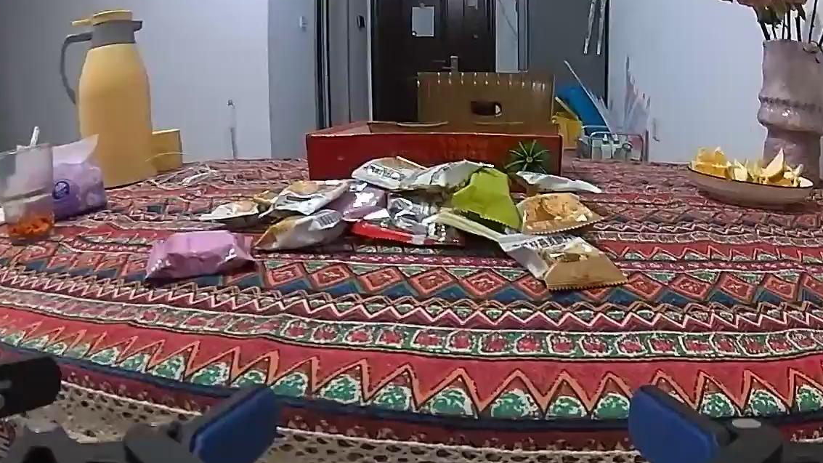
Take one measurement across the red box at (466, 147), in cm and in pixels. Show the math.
Physical span: about 32.0 cm
Edge pixels: (307, 151), (562, 145)
Span in the image = sqrt((562 - 307)^2 + (151 - 145)^2) = 255 px
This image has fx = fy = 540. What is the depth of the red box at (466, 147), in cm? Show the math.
Depth = focal length * physical span / span in the image = 540 * 32.0 / 255 = 67.8 cm
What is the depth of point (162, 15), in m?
2.790
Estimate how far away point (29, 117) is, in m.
3.076
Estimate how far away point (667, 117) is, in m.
1.925
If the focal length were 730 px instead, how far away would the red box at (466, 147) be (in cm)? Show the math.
Depth = focal length * physical span / span in the image = 730 * 32.0 / 255 = 91.6 cm
